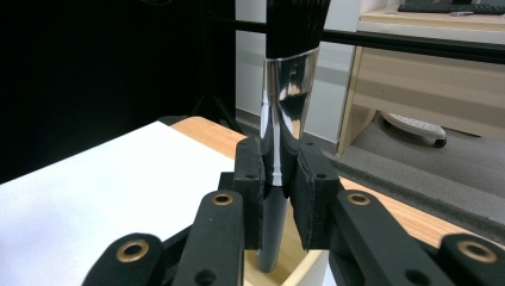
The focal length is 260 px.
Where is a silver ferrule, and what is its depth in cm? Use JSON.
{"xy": [288, 73], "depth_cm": 6.7}
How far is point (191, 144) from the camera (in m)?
0.467
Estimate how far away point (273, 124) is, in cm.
7.3
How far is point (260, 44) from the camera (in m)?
1.506
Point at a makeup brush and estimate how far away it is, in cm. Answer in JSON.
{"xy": [295, 16], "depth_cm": 6.2}
